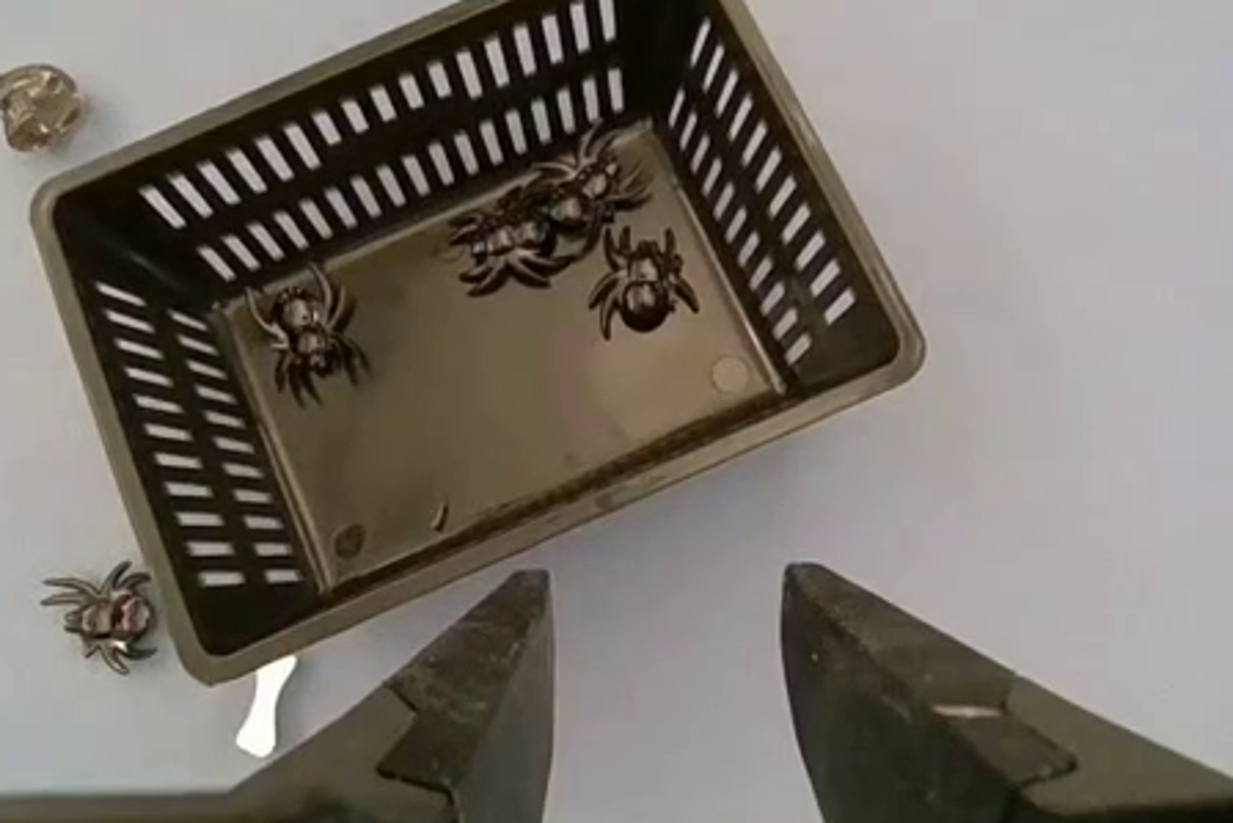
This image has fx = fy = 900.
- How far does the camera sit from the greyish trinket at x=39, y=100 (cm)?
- 24.2 centimetres
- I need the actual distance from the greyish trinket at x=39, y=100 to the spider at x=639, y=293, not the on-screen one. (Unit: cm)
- 17.2 centimetres
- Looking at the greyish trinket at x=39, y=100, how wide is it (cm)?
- 2.0 centimetres
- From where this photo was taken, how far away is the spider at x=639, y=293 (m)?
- 0.228 metres
